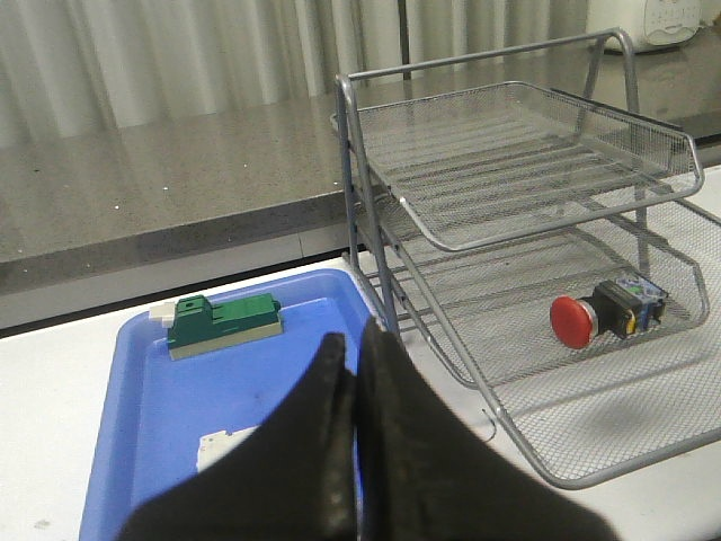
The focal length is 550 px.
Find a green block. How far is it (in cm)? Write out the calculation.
Location: (227, 321)
Opposite edges: (168, 332), (279, 304)
Size in the image = √((279 − 168)² + (332 − 304)²) = 114 px
Actual size ≈ 11.9 cm
Depth = focal length × actual size ÷ size in the image = 550 × 11.9 ÷ 114 = 57.4 cm
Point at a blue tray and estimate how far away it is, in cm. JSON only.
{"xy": [148, 428], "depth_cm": 50.4}
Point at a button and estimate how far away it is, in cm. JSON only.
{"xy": [607, 312], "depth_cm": 39.1}
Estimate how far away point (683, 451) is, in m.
0.32
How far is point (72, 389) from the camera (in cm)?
57.1
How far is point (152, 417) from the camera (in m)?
0.52
